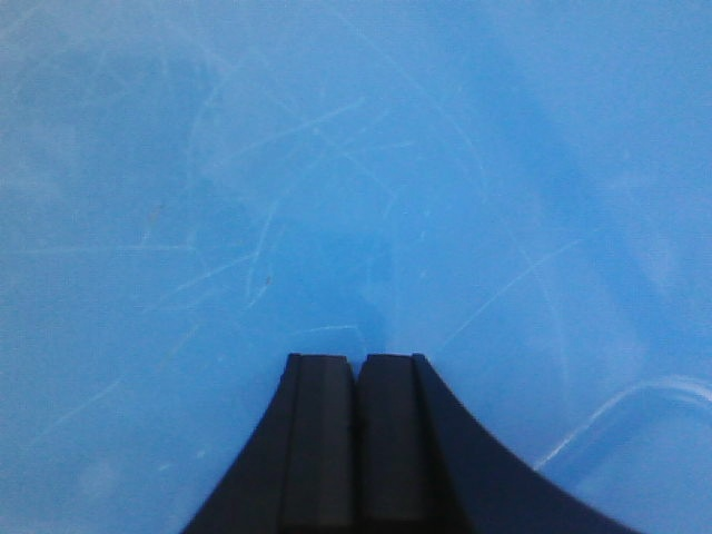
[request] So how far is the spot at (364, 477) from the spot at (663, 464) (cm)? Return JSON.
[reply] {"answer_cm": 9.1}
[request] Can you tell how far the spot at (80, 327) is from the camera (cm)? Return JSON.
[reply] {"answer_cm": 11.2}
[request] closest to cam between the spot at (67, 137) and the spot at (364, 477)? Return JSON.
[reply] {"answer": "spot at (364, 477)"}
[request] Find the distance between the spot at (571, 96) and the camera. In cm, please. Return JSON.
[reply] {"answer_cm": 12.2}
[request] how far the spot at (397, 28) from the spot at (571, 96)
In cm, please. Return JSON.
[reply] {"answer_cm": 4.1}
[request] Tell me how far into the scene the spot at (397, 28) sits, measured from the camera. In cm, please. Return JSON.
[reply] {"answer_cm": 11.4}
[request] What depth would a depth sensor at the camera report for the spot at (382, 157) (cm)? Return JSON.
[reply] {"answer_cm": 11.7}
